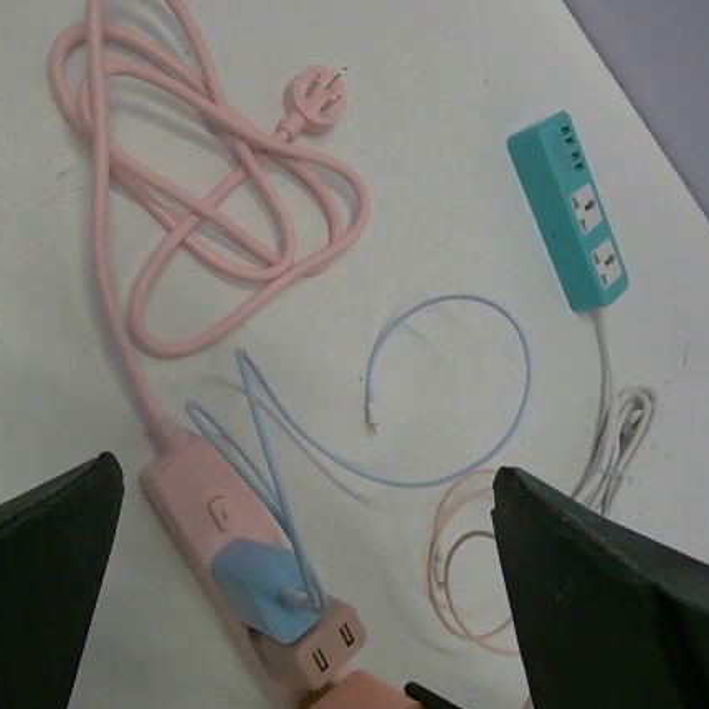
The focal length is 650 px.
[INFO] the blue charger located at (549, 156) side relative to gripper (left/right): right
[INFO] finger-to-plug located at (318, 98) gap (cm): 31.2
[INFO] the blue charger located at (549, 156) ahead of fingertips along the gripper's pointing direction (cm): 38.3
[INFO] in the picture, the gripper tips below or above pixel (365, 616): above
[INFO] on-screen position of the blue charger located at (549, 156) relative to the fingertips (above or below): above
